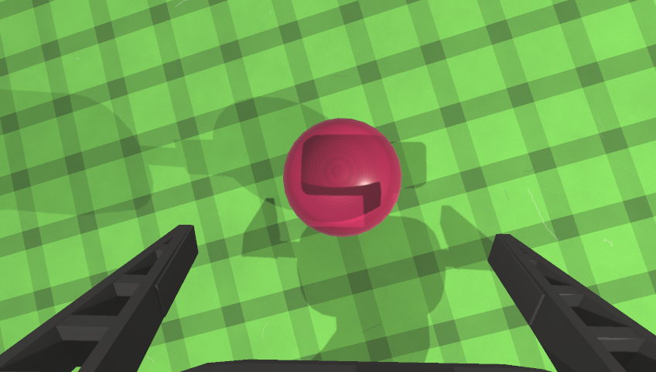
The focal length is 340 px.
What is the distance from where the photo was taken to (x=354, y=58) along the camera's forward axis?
0.231 metres

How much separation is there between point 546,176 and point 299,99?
0.550ft

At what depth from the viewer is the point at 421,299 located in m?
0.217

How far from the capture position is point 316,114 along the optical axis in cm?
23.2

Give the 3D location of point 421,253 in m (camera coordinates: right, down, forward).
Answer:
(0.061, 0.044, 0.219)

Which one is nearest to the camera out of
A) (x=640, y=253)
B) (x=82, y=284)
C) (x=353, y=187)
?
(x=353, y=187)

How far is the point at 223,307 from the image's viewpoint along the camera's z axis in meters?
0.229

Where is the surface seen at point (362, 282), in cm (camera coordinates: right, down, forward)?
(2.2, 6.3, 22.1)

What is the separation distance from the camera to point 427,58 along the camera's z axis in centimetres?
22.7

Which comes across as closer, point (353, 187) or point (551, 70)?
point (353, 187)

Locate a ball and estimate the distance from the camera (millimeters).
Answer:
[342,177], 160 millimeters

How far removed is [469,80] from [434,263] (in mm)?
121

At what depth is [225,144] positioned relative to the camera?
9.31 inches

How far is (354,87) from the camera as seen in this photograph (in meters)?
0.230

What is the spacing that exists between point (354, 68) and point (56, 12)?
0.757 feet

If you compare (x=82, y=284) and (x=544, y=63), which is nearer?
(x=544, y=63)

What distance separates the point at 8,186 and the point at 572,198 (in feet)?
1.283

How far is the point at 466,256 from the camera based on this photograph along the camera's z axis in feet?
0.709
